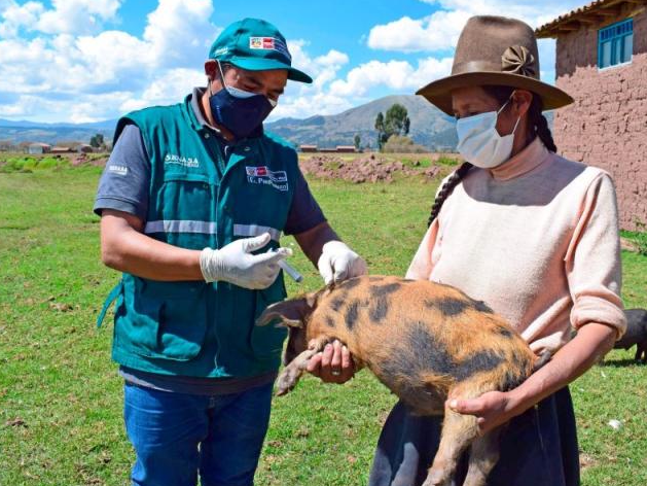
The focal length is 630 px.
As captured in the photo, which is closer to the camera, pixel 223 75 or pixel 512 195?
pixel 512 195

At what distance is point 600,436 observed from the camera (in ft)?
16.6

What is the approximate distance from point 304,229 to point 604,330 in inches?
62.9

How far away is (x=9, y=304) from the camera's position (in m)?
8.97

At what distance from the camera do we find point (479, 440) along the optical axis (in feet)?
6.56

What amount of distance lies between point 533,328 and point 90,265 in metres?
10.7

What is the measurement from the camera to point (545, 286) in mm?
2041

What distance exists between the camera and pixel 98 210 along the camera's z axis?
2502 millimetres

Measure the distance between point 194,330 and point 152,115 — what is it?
0.91 m

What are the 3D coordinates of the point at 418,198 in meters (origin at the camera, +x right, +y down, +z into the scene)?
(3.19, -1.51, 21.15)

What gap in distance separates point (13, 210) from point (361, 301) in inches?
762

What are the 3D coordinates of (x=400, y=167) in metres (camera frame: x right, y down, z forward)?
(3.21, -3.14, 26.07)

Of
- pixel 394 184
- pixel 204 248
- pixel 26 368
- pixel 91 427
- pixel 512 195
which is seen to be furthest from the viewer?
pixel 394 184

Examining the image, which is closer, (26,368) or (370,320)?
(370,320)

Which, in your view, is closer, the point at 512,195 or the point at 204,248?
the point at 512,195

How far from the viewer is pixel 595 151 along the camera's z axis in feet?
49.7

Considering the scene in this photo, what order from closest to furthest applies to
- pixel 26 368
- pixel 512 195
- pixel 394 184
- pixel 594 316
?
1. pixel 594 316
2. pixel 512 195
3. pixel 26 368
4. pixel 394 184

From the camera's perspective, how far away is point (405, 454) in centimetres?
221

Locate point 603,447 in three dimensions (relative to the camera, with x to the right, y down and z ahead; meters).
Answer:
(2.19, 1.60, 4.89)

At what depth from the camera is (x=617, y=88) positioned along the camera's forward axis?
46.1 feet

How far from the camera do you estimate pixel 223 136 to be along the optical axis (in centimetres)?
274

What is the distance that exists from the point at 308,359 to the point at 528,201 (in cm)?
101

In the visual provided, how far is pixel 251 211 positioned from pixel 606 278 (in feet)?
4.76
